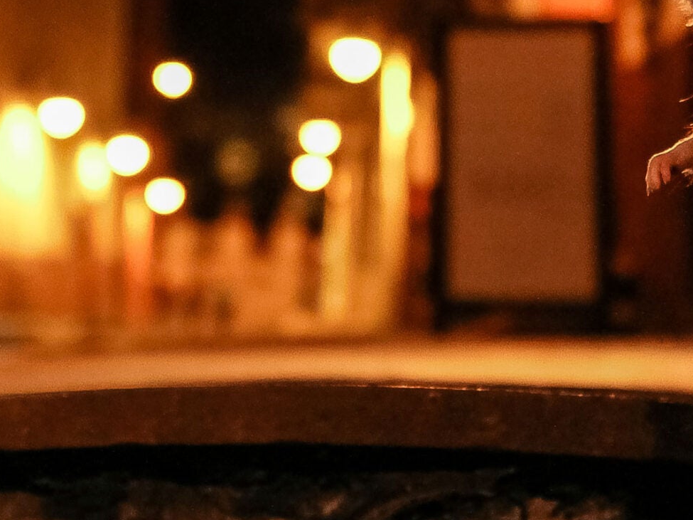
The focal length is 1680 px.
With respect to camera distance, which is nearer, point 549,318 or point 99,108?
point 549,318

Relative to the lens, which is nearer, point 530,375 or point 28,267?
point 530,375

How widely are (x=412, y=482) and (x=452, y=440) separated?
0.30 m

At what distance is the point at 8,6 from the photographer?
83.9 feet

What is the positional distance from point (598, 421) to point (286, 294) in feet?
131

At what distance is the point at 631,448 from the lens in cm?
342

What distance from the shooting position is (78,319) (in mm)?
27831

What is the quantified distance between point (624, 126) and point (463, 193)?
337 centimetres

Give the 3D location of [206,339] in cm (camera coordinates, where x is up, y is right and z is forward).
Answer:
(-53, -94, 1127)

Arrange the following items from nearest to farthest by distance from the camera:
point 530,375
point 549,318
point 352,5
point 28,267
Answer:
point 530,375 < point 549,318 < point 28,267 < point 352,5

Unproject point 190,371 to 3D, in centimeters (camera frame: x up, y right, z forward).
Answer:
(-39, -55, 590)

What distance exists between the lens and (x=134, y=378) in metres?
5.29

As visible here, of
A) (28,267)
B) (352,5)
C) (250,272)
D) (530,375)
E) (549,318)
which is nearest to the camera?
(530,375)

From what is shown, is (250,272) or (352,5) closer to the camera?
(352,5)

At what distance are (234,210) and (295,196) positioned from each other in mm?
2904

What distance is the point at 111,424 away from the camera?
138 inches

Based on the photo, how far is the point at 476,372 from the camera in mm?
5375

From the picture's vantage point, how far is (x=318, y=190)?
50.2 metres

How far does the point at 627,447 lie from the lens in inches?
135

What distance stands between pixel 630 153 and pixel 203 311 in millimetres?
29264

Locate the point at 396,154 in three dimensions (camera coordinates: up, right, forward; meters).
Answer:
(1.40, 0.66, 22.37)

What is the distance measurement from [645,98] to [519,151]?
7.98 feet

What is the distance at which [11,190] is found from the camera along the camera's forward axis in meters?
25.5
